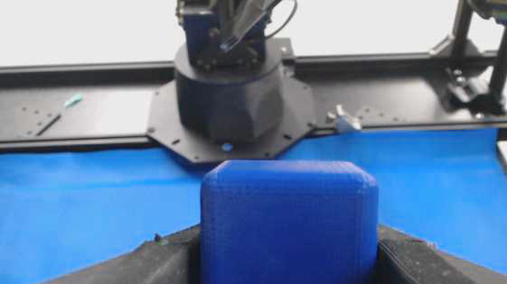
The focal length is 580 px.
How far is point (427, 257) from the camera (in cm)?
12.3
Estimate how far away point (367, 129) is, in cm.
67.0
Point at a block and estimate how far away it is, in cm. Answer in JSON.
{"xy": [287, 248], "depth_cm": 13.8}
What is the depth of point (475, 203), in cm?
61.0
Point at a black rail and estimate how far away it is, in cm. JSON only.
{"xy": [82, 81], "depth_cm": 76.6}
